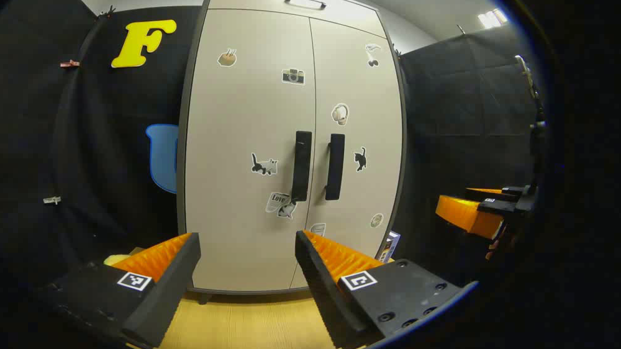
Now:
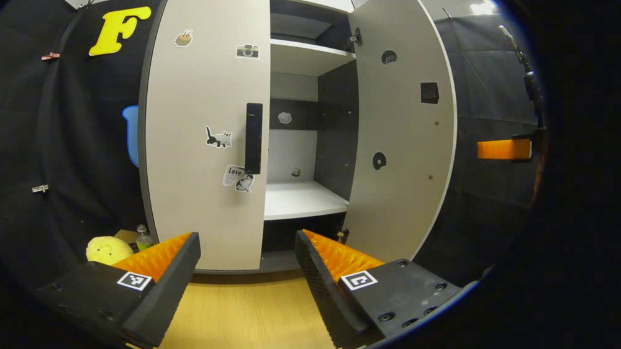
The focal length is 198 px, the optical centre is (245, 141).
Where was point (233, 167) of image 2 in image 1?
[277, 194]
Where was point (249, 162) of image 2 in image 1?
[295, 190]
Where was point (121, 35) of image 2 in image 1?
[145, 48]
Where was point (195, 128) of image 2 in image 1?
[240, 153]
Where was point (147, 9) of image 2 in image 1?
[172, 23]
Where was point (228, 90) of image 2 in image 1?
[273, 116]
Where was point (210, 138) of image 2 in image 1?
[256, 165]
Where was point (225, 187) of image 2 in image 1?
[268, 213]
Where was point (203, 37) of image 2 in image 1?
[247, 58]
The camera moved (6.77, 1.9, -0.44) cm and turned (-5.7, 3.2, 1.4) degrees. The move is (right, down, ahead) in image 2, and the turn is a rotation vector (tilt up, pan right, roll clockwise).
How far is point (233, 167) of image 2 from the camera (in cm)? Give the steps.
In image 1: (277, 194)
Lens distortion: too large to triangulate
Estimated depth ~ 39.3 cm
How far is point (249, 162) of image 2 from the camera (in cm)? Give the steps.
In image 1: (295, 190)
Lens distortion: too large to triangulate
Estimated depth ~ 36.3 cm
